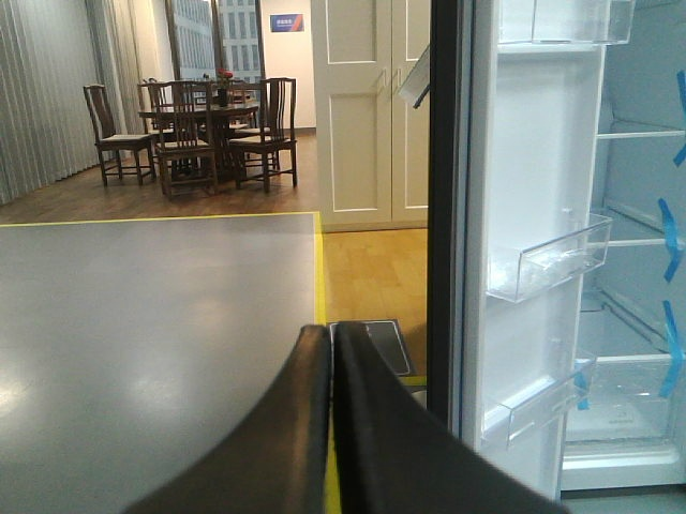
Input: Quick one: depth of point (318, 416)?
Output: Approximately 3.2 inches
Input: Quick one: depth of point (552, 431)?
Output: Approximately 44.4 inches
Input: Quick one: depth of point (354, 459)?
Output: Approximately 3.4 inches
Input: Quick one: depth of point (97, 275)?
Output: Approximately 116.8 inches
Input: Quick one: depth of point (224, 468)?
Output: Approximately 2.6 inches
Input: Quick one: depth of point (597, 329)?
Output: Approximately 60.9 inches
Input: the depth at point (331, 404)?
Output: Approximately 4.3 inches
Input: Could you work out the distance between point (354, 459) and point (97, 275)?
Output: Approximately 124.7 inches
